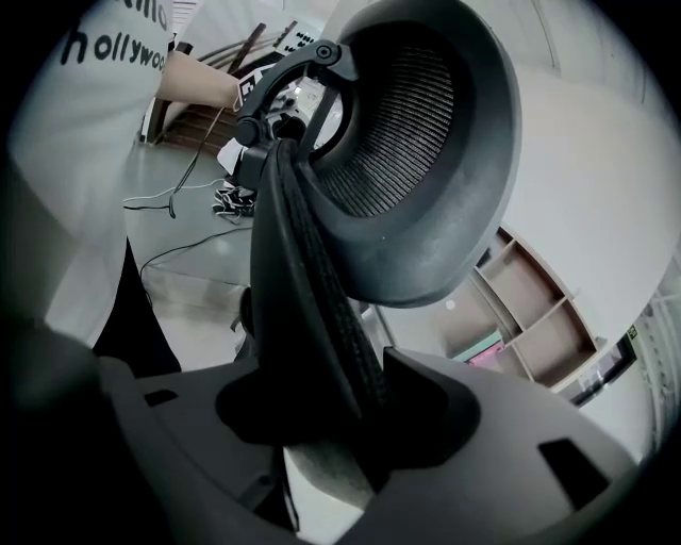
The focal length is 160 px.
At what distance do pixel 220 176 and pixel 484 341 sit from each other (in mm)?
2403

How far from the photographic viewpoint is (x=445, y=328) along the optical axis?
2.362 ft

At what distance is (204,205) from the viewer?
3.200ft

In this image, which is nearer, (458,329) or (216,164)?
(458,329)

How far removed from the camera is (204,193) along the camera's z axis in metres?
1.052

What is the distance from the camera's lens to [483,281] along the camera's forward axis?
25.37 inches

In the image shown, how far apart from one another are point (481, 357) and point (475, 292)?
33.4 centimetres

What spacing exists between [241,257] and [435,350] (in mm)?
1196

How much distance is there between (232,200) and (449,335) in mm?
1713

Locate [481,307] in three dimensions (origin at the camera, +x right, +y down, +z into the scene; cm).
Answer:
(64.7, 17.5, 61.9)

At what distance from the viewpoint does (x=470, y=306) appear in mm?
669

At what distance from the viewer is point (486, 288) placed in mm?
621

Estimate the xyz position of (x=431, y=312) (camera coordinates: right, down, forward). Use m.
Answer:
(0.479, 0.235, 0.816)

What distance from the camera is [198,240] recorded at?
794 mm

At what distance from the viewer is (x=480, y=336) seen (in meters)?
0.556

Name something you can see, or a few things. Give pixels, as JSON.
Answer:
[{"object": "backrest", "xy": [415, 161]}]

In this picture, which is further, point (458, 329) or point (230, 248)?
point (230, 248)
